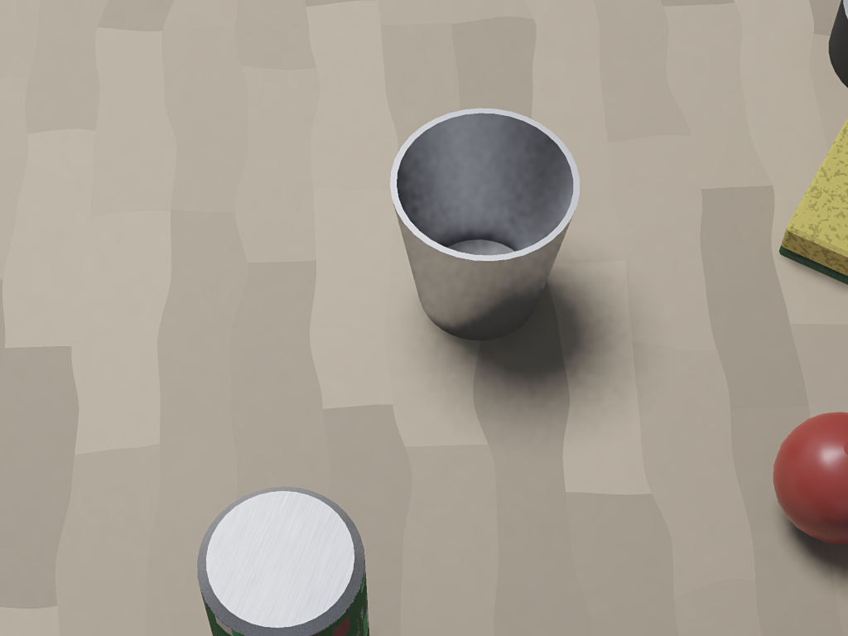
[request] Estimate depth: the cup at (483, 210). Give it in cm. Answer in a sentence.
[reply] I'd say 87.4 centimetres.
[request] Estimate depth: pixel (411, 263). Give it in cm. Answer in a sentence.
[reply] I'd say 82.9 centimetres.
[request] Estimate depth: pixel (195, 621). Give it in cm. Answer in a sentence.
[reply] I'd say 78.1 centimetres.
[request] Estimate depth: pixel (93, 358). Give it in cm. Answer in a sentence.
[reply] I'd say 85.5 centimetres.
